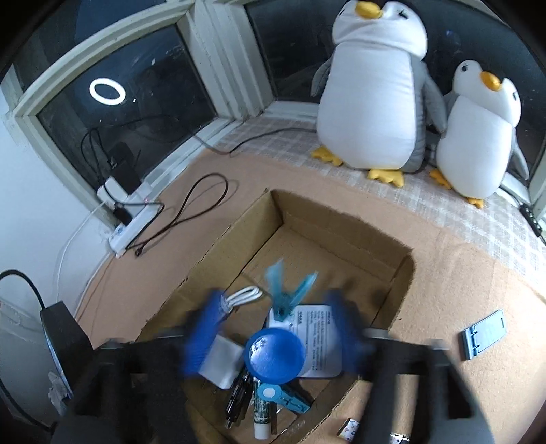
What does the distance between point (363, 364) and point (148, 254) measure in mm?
353

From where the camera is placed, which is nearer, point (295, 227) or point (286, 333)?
point (286, 333)

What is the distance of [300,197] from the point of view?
8.28 inches

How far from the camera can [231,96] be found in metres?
0.433

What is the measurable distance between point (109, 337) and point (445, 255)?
1.674 ft

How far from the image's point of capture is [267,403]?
14.7 centimetres

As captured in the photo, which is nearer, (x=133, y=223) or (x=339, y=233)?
(x=339, y=233)

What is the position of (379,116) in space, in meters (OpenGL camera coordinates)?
(0.135, 0.154, -0.212)

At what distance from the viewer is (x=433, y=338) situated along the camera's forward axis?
0.153m

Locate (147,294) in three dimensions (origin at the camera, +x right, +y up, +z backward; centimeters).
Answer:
(-19.1, -8.7, -27.0)

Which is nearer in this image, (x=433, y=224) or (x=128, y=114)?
(x=433, y=224)

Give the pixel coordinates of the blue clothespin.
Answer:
(289,297)

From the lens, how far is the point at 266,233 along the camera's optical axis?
255 mm

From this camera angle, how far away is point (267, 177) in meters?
0.335

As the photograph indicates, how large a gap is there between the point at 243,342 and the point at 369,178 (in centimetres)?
27.9

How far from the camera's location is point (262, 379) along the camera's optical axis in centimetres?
14.2

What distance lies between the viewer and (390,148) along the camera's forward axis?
238mm

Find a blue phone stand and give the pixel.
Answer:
(485, 335)

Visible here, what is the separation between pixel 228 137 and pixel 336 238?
386mm
